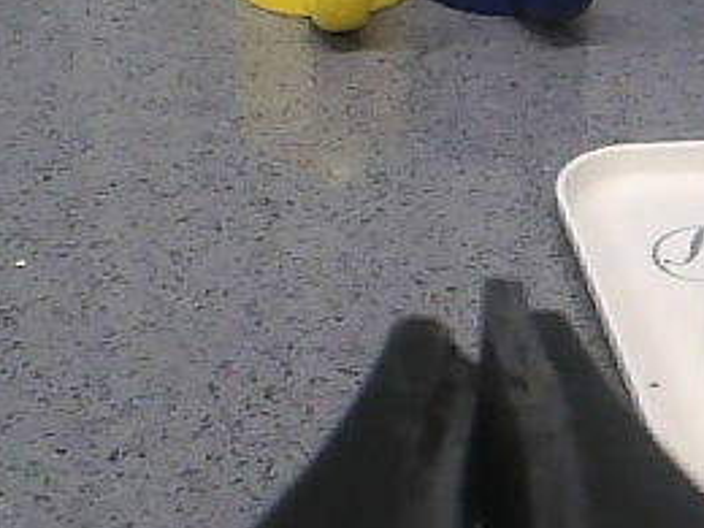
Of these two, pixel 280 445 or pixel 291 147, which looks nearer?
pixel 280 445

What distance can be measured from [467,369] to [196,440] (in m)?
0.260

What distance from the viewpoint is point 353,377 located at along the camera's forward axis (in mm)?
390

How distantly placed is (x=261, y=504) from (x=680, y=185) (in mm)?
210

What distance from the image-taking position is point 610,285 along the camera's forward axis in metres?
0.425

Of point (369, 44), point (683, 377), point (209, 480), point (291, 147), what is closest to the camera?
point (209, 480)

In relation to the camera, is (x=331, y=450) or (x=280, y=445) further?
(x=280, y=445)

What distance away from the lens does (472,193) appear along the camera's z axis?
476 millimetres

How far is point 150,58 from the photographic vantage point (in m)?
0.573

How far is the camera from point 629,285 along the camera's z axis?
0.426m

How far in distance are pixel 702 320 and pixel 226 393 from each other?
0.479ft

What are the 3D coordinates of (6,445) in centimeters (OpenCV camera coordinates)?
(-9.0, 4.6, 36.9)

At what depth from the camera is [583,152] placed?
50.2 centimetres

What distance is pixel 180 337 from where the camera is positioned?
1.332 ft

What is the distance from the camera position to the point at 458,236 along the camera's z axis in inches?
17.81

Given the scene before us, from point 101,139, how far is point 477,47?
17.4cm

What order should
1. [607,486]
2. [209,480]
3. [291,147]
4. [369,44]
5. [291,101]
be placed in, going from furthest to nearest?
[369,44]
[291,101]
[291,147]
[209,480]
[607,486]

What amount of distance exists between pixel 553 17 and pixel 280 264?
21.9cm

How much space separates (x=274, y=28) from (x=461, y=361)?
1.643 ft

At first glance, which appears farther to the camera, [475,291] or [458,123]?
[458,123]

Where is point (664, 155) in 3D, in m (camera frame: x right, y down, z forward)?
(0.115, -0.039, 0.480)

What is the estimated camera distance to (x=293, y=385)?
386mm

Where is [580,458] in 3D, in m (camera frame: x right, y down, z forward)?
(0.016, 0.013, 0.092)
